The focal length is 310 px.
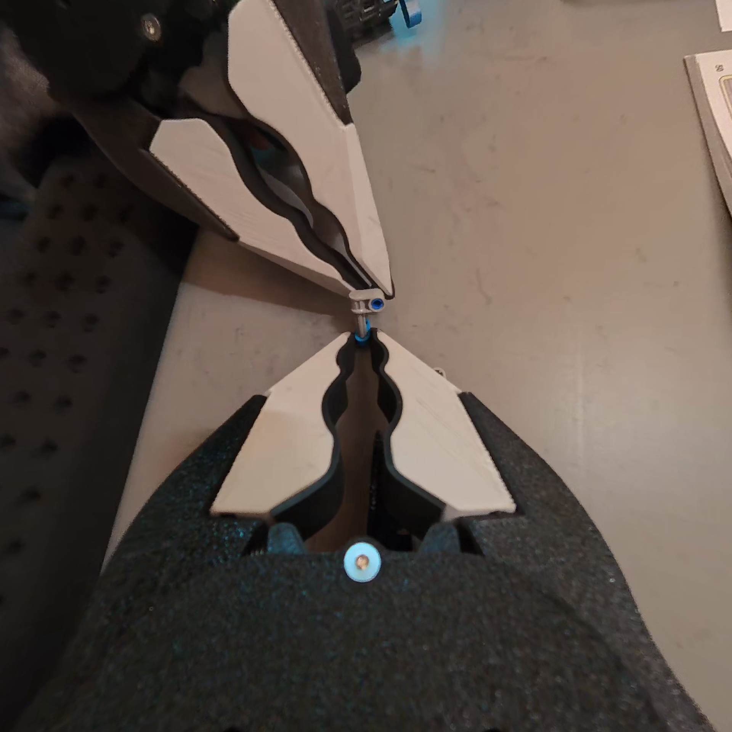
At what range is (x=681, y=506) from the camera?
12.0 cm

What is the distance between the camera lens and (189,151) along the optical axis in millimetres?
110

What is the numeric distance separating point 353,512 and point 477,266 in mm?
132

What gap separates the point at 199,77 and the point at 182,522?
5.78 inches

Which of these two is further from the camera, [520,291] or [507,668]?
[520,291]

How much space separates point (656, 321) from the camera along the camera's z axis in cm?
13.6

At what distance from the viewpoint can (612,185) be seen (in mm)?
153

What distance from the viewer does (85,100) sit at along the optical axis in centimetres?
10.5

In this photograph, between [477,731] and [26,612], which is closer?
[477,731]

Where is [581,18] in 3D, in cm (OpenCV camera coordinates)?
(12.5, -20.2, 17.8)

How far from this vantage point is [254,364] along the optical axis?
0.529ft

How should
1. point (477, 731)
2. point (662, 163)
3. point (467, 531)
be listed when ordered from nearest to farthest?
point (477, 731), point (467, 531), point (662, 163)

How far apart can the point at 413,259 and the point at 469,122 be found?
3.53 inches

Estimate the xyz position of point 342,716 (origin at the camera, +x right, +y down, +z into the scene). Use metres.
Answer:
(-0.003, 0.042, 0.037)

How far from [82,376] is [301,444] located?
0.145 meters

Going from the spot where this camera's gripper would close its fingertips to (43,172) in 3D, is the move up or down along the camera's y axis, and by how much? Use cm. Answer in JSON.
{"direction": "up", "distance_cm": 10.4}

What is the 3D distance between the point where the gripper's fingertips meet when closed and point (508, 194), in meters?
0.107

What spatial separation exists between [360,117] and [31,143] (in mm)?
191

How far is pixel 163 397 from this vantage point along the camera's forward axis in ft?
0.539

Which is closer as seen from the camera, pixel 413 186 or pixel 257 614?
pixel 257 614

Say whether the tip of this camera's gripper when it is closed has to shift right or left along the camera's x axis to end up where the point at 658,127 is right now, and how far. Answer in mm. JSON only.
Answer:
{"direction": "right", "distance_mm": 150}

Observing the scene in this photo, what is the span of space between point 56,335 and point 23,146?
0.117 meters

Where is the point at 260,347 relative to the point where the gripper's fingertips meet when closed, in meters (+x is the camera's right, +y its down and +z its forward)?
(-0.055, 0.006, 0.011)

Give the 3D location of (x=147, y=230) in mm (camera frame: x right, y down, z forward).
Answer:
(-121, -75, 170)

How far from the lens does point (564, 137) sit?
16.3 centimetres

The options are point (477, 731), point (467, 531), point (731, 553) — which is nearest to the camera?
point (477, 731)

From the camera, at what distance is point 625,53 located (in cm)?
16.8
